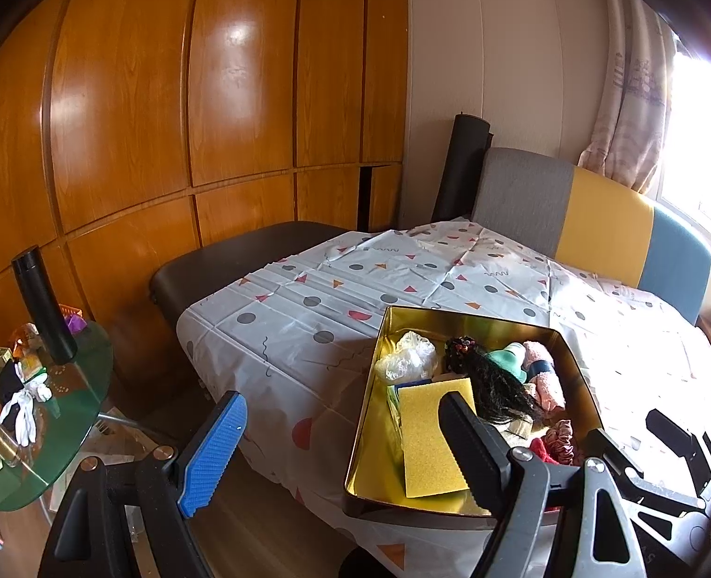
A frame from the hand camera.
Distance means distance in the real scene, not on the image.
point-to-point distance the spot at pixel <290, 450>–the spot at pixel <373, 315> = 26 cm.
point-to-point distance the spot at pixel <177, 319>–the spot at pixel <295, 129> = 75 cm.
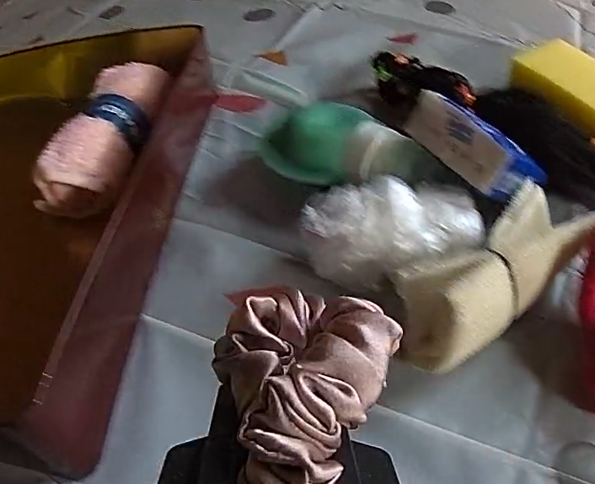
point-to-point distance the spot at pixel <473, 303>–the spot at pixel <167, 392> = 13 cm.
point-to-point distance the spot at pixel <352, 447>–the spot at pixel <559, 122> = 25 cm.
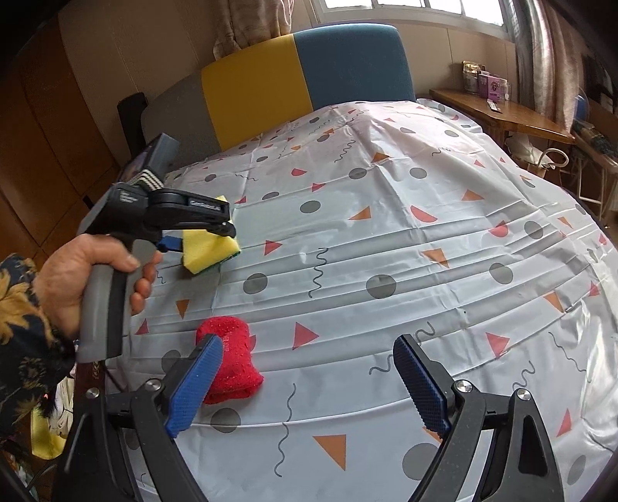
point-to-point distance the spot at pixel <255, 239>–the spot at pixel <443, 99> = 97 cm.
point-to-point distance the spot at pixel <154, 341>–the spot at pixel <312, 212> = 28 cm.
